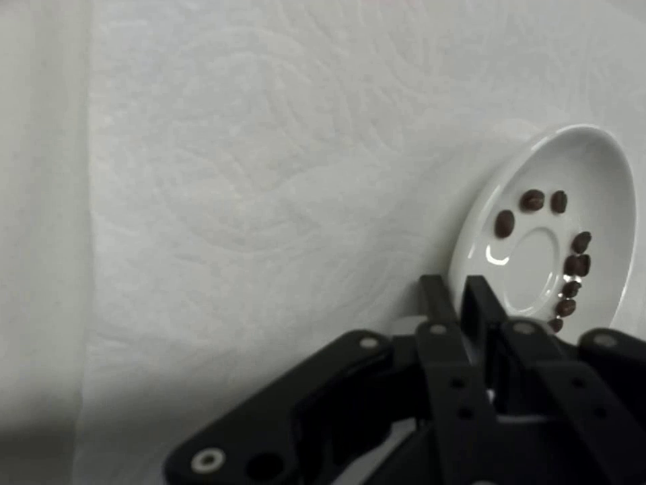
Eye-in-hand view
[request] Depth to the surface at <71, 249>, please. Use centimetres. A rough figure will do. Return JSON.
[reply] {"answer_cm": 11}
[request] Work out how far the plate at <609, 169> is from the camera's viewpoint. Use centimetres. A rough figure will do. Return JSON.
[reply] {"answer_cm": 19}
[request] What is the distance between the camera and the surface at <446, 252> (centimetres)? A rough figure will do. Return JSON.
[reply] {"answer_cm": 17}
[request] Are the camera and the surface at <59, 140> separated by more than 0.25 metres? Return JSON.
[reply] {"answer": false}
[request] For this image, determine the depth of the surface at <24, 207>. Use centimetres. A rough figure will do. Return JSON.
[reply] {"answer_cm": 11}
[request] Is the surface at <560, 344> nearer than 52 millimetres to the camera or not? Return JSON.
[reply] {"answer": false}
